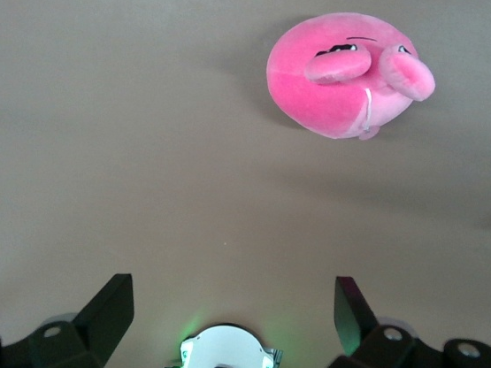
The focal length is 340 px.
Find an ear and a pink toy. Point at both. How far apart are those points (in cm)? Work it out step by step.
Ear: at (401, 69), depth ≈ 31.4 cm
Pink toy: at (344, 72), depth ≈ 31.1 cm
Difference in the image plane ≈ 5.3 cm
Depth difference = 31.4 - 31.1 = 0.3 cm
Straight-line distance = √(difference in the image plane² + depth difference²) = √(5.3² + 0.3²) = 5.3 cm
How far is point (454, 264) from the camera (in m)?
0.572
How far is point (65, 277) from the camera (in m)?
0.642
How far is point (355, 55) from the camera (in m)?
0.309
